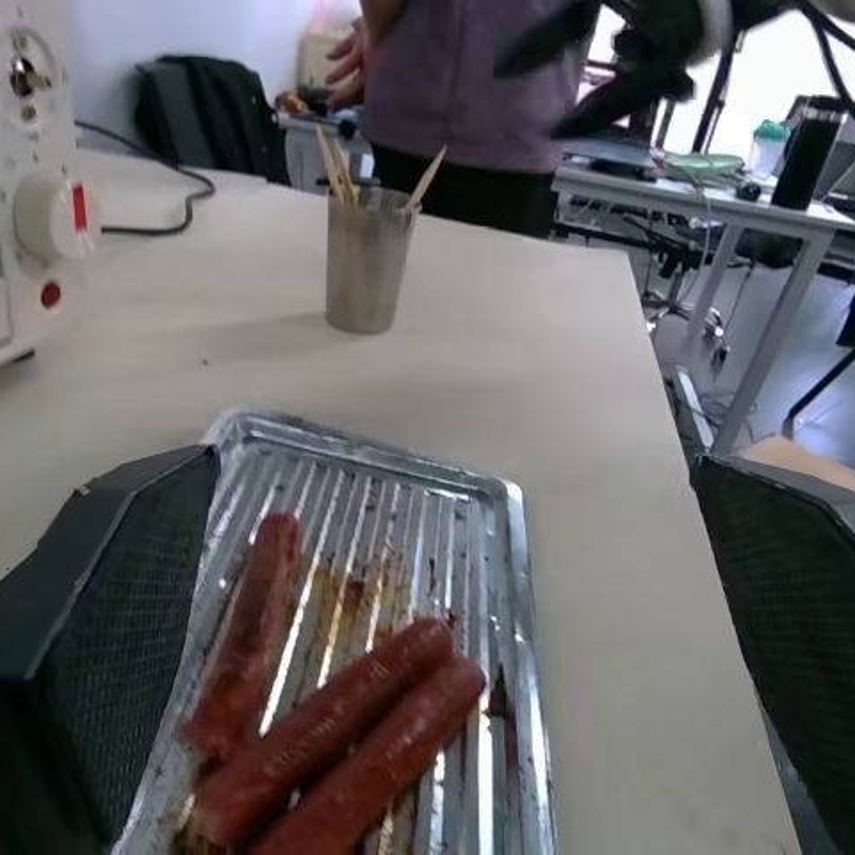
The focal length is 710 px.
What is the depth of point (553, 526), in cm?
31.5
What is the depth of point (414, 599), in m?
0.26
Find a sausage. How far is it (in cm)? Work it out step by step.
Location: (316, 716)
Endpoints: (299, 704), (342, 752)
Span in pixels = √((342 - 299)² + (752 - 704)²) = 64 px
Actual span ≈ 1.7 cm
Distance from the camera = focal length · actual span / span in pixels = 710 · 1.7 / 64 = 18.9 cm
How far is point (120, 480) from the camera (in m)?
0.08
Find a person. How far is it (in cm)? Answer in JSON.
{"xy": [453, 89], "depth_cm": 97.3}
